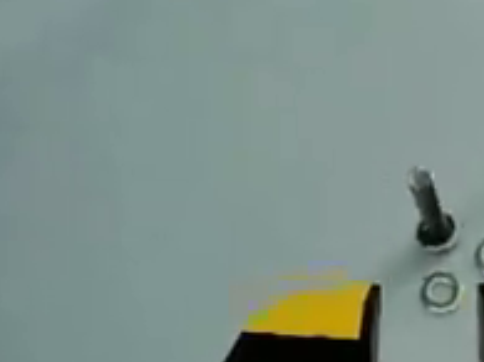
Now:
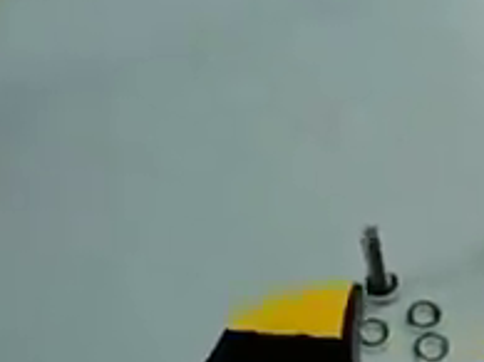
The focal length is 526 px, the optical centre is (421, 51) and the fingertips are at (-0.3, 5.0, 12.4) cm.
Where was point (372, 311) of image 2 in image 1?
[434, 265]
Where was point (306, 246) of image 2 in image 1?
[336, 194]
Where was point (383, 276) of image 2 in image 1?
[440, 221]
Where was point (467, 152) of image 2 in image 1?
out of view
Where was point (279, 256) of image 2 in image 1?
[306, 221]
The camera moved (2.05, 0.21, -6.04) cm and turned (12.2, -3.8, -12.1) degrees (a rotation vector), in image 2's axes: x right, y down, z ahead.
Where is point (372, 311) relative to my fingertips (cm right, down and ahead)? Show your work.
In image 1: (434, 265)
Lens distortion: too large to triangulate
Depth by eye: about 26.5 cm
Right of the camera: about -2.7 cm
Down from the camera: about 14.4 cm
Offset = (right, down, depth) - fingertips = (-2.7, 14.4, 26.5) - (-0.3, 5.0, 12.4) = (-2.4, 9.4, 14.1) cm
Between the fingers? no
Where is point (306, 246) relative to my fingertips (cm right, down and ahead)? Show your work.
In image 1: (336, 194)
Lens distortion: too large to triangulate
Depth by eye: about 30.0 cm
Right of the camera: about -7.0 cm
Down from the camera: about 11.9 cm
Offset = (right, down, depth) - fingertips = (-7.0, 11.9, 30.0) - (-0.3, 5.0, 12.4) = (-6.7, 6.9, 17.6) cm
Between the fingers? no
